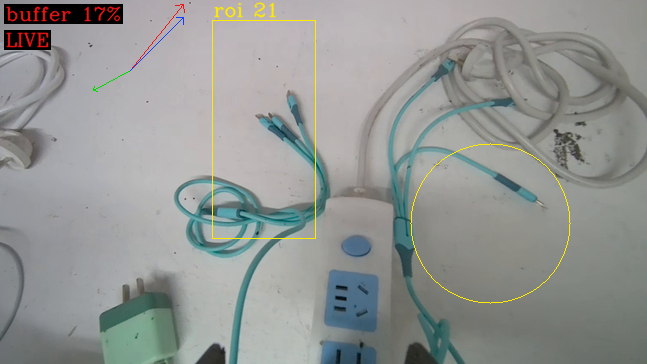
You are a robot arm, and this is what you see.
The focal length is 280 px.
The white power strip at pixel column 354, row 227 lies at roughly 20.7cm from the camera.
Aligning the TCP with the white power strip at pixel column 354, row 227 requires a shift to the right.
